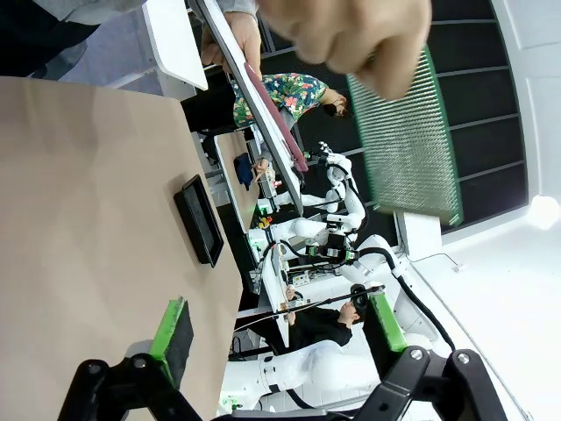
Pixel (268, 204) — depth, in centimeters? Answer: 261.0 centimeters
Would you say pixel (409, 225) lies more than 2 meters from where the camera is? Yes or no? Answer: yes
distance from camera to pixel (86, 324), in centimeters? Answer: 27.9 centimeters
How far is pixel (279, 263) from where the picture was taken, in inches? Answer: 99.8 inches
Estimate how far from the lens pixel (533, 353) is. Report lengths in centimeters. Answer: 224.2 centimeters
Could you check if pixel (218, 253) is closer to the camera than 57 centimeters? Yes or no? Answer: no
